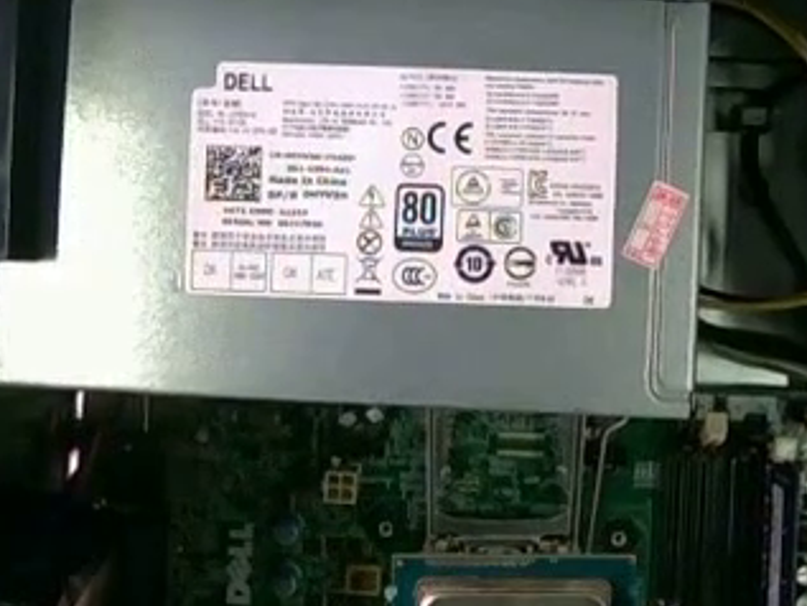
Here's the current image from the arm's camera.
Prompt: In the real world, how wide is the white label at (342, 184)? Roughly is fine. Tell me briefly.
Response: I'd put it at 0.04 metres.

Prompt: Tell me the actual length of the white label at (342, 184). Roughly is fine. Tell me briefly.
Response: It comes to about 0.08 metres.

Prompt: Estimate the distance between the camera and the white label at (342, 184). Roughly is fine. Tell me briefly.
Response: 0.18 metres from the camera.

